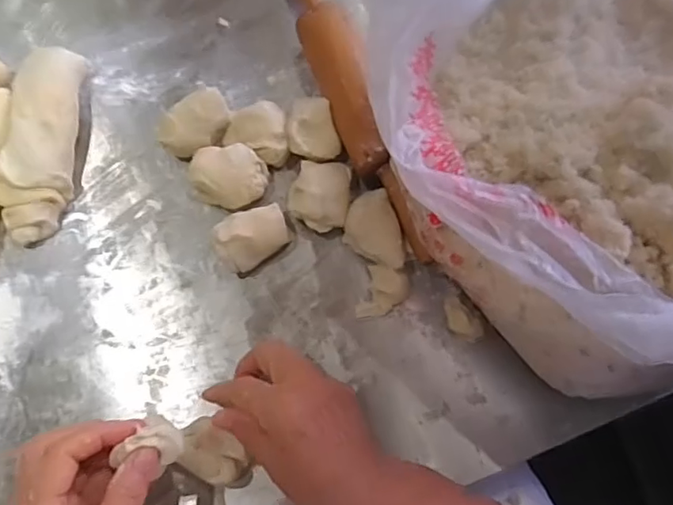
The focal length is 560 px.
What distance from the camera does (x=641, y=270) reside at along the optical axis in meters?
0.32

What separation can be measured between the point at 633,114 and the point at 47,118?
1.490 ft

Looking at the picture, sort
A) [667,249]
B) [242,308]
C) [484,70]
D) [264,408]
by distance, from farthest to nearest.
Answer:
[242,308] > [484,70] > [264,408] > [667,249]

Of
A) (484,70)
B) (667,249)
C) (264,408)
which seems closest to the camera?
(667,249)

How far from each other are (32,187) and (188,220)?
12.3cm

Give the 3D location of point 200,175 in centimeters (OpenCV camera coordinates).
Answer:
(-11.2, -6.5, 46.8)

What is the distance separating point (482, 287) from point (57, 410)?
329mm

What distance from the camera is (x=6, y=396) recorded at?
444mm

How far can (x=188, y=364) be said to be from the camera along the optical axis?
45.2 centimetres

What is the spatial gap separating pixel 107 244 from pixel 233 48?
0.23 m

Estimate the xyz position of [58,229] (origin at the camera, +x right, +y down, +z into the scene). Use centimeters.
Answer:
(-23.0, -2.0, 48.1)

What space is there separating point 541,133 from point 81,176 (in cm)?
38.7

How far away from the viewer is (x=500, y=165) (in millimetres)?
373

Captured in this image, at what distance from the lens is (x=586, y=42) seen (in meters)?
0.41

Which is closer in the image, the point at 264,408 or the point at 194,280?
the point at 264,408

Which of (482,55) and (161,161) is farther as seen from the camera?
(161,161)

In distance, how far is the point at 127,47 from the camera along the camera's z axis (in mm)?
548

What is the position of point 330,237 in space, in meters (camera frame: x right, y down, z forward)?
(-0.004, -0.014, 0.484)

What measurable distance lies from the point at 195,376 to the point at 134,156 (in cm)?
20.7

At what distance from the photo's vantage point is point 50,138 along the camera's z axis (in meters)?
0.47

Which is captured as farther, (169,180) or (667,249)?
(169,180)

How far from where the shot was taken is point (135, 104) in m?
0.53

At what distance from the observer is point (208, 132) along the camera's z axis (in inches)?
19.33
